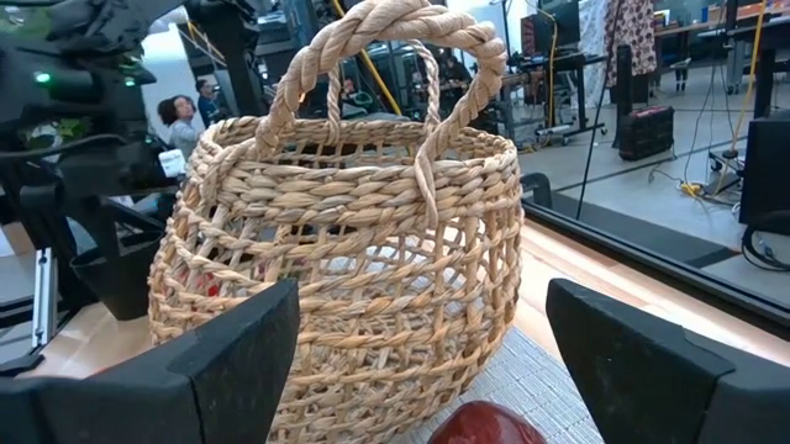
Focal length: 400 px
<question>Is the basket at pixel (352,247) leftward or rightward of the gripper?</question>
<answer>left</answer>
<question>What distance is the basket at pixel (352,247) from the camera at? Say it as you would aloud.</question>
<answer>seventeen centimetres</answer>
